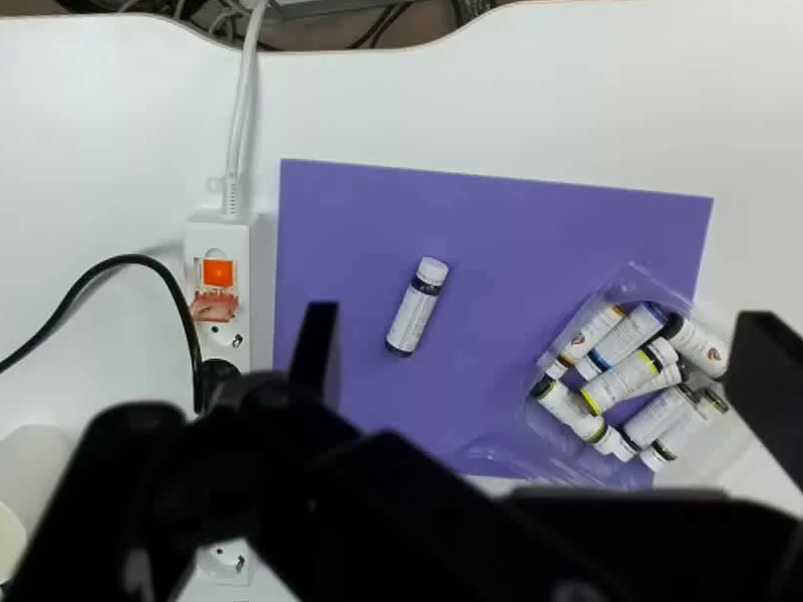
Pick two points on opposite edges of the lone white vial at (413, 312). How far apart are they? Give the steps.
Actual size ≈ 8.0 cm
Edge pixels: (396, 353), (437, 260)
Size in the image = √((437 - 396)² + (353 - 260)²) = 102 px
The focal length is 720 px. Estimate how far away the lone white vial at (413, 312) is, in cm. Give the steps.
Depth = focal length · actual size / size in the image = 720 · 8.0 / 102 = 56.5 cm
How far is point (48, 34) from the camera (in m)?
0.520
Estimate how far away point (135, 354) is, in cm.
59.1
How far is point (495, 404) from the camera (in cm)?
59.3
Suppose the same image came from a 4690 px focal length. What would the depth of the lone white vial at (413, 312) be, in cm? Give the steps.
Depth = focal length · actual size / size in the image = 4690 · 8.0 / 102 = 367.8 cm
